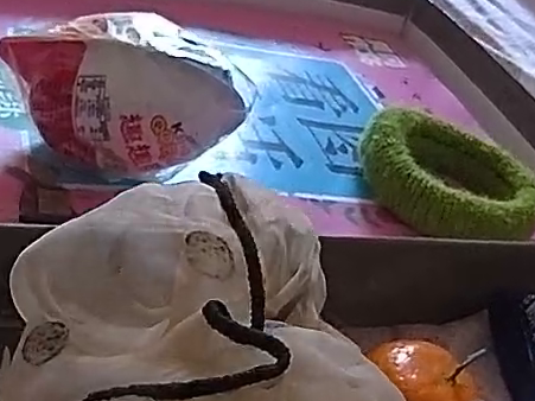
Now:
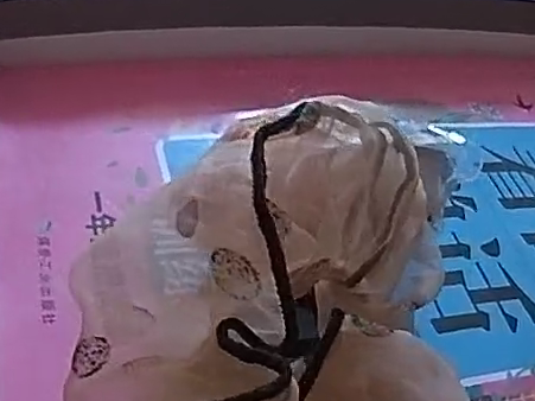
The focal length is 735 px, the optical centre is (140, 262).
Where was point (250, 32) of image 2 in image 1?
out of view
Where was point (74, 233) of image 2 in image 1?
out of view
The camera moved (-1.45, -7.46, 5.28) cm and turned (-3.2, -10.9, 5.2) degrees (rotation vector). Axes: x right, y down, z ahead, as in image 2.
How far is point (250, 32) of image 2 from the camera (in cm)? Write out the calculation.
In image 1: out of view, so can't triangulate
Depth ≈ 28.4 cm
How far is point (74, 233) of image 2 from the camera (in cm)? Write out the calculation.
In image 1: out of view, so can't triangulate
Depth ≈ 21.8 cm
